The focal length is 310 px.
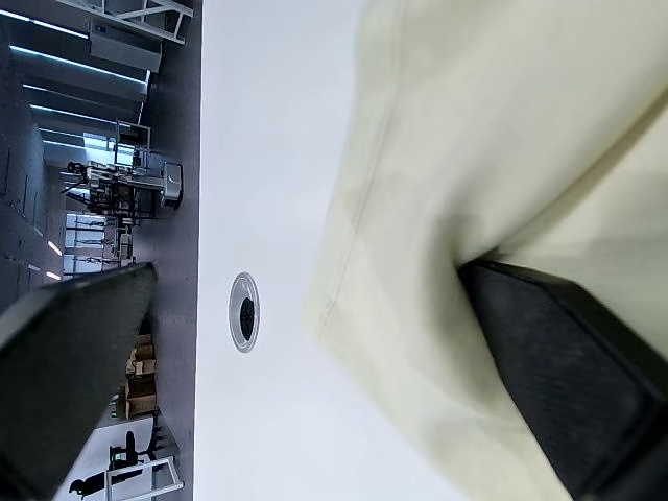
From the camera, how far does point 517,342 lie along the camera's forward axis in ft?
0.223

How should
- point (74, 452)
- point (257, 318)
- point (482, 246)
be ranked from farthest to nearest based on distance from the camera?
point (257, 318) → point (482, 246) → point (74, 452)

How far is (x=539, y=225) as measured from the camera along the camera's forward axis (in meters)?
0.078

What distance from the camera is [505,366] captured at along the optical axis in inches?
2.90

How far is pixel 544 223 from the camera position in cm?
7.7

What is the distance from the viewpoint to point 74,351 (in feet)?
0.203

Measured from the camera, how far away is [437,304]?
0.091 m

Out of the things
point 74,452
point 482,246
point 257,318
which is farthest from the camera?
point 257,318

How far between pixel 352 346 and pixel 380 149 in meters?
0.083

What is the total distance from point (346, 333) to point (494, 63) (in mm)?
110

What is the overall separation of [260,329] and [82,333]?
19.9 centimetres

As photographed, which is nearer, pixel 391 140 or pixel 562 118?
pixel 562 118

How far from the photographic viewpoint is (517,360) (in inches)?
2.70

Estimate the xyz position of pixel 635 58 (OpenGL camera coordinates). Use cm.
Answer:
(6.0, 4.0, -6.0)

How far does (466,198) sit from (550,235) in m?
0.022

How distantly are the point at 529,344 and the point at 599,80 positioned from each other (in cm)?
5.7

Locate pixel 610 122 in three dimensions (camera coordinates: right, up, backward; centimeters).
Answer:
(5.7, 2.9, -6.4)

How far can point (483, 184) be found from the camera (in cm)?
8.4

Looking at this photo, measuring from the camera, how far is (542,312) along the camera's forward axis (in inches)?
2.39

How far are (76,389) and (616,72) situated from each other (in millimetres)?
126

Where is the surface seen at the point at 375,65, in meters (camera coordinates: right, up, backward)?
(0.018, 0.081, -0.129)

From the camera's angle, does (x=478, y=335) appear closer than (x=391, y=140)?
Yes
